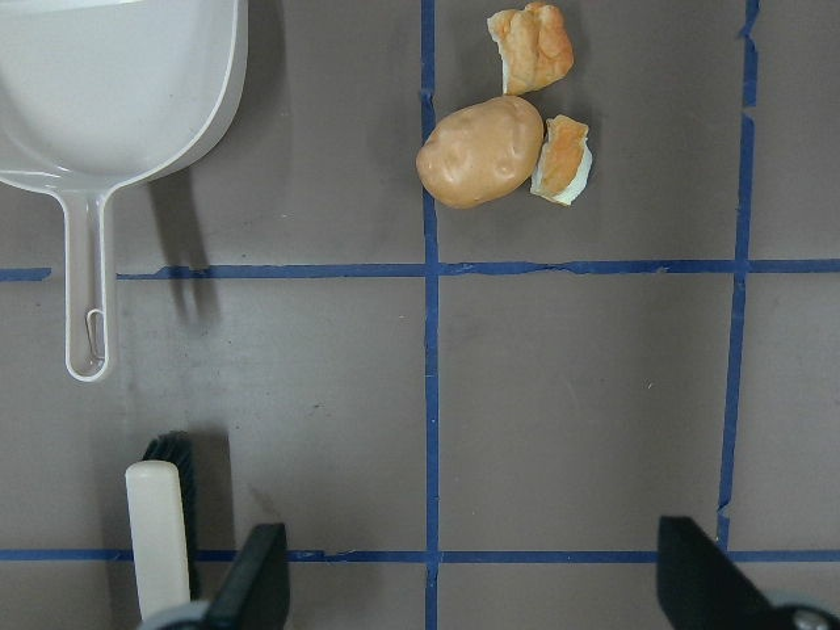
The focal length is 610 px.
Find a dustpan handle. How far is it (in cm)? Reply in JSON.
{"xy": [88, 250], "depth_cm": 40.6}
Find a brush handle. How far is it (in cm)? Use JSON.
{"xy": [155, 512], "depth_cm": 45.0}
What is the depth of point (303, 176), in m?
0.468
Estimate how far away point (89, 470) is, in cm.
50.6
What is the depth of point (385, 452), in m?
0.497
